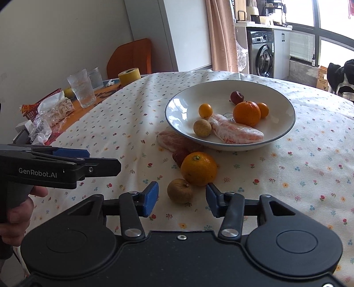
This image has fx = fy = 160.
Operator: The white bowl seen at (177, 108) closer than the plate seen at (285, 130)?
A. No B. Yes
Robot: A.
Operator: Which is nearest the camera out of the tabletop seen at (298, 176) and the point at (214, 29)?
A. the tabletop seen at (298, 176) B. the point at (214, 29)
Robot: A.
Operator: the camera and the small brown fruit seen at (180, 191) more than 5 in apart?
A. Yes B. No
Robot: A.
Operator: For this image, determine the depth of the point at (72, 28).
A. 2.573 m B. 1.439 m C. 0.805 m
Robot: C.
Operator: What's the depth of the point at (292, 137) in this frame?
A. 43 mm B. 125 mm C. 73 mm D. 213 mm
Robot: D.
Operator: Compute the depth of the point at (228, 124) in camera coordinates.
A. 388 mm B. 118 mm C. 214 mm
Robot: C.
